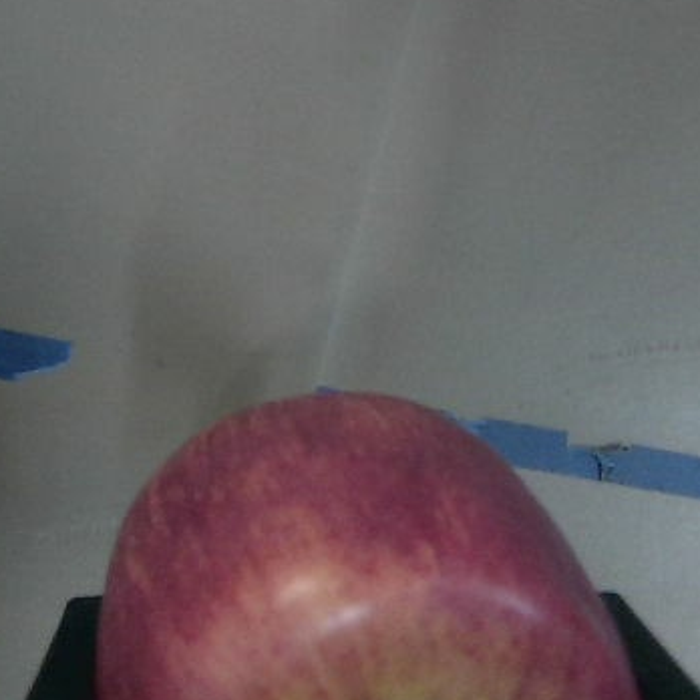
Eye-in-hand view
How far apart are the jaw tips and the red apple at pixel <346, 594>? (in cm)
about 3 centimeters
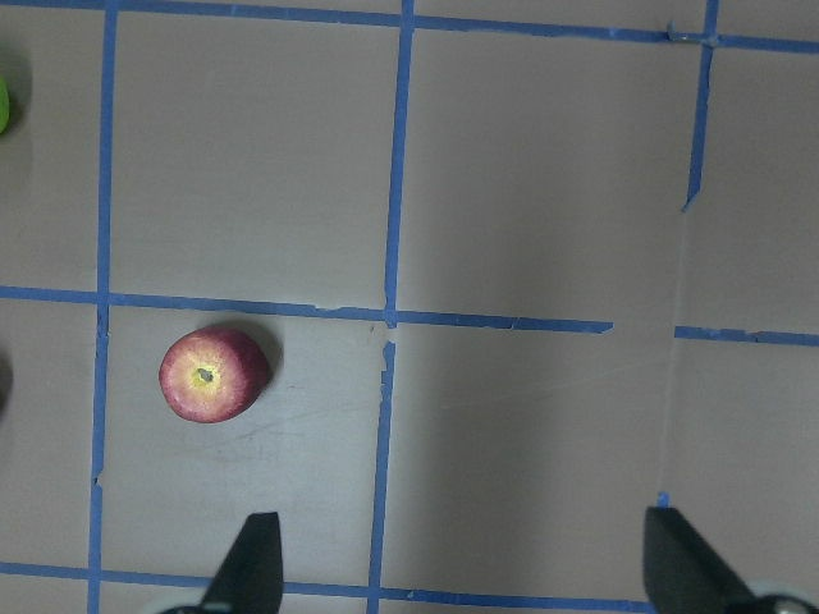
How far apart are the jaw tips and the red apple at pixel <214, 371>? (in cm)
about 32 centimeters
